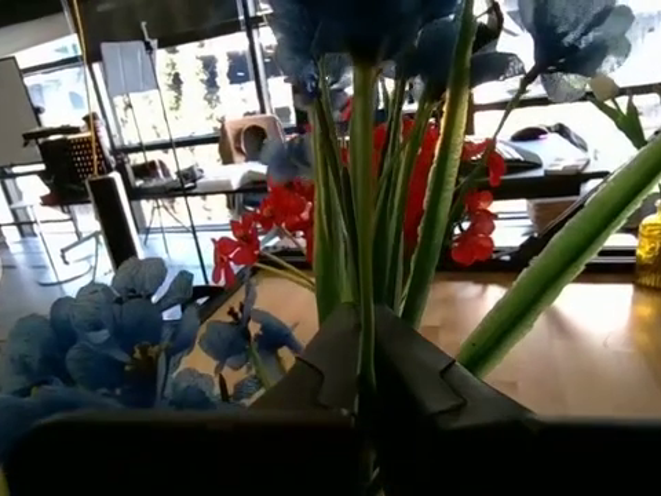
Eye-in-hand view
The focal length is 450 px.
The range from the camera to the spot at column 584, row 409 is 19.4 inches.
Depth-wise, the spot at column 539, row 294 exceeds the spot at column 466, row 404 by 2.0 inches.
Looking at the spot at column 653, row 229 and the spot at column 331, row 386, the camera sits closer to the spot at column 331, row 386.
